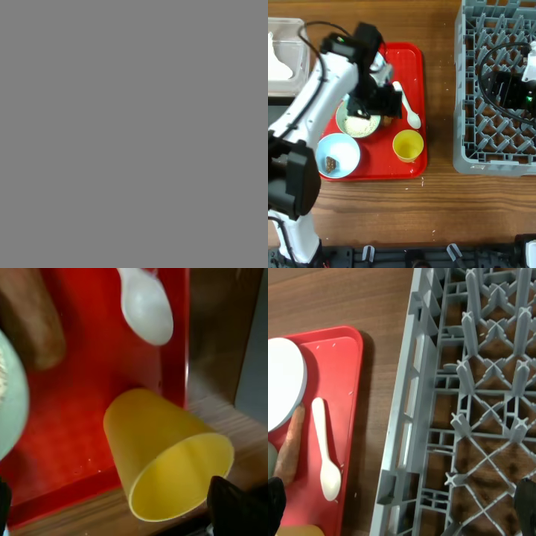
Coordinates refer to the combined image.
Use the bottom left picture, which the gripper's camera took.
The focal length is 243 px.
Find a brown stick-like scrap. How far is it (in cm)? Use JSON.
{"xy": [29, 313], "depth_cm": 12.8}
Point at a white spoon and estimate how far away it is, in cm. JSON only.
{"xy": [147, 307], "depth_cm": 16.8}
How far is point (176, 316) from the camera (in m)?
0.179
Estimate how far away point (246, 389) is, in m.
0.250
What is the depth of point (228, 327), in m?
0.215
